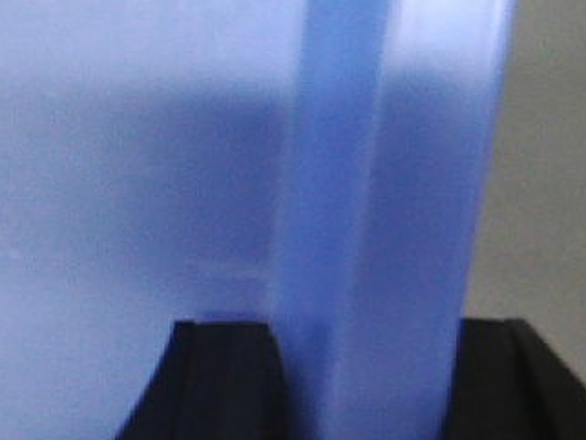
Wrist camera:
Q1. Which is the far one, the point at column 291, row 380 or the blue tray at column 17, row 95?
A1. blue tray at column 17, row 95

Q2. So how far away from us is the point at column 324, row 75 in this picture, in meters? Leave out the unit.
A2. 0.129

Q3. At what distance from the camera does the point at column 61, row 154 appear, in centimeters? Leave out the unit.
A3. 14.4

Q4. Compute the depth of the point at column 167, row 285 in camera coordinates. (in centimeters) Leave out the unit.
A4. 15.1

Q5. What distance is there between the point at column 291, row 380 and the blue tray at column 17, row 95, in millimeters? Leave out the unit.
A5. 66

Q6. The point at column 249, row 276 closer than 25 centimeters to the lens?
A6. yes

